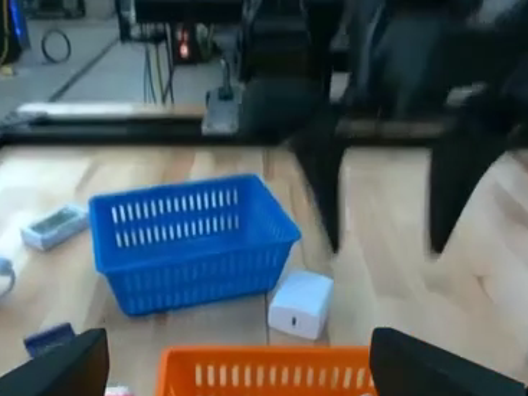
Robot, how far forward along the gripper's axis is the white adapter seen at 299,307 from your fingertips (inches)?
8.0 inches
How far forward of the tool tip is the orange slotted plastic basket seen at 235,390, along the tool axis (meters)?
0.126 meters
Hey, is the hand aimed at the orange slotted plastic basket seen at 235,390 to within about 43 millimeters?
no
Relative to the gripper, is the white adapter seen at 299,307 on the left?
no
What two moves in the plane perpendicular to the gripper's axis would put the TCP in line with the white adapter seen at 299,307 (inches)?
right 2.4 inches / down 3.4 inches
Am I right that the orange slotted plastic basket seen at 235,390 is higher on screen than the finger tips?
no
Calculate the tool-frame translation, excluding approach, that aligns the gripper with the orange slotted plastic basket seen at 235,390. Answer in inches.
right 0.4 inches / down 4.0 inches
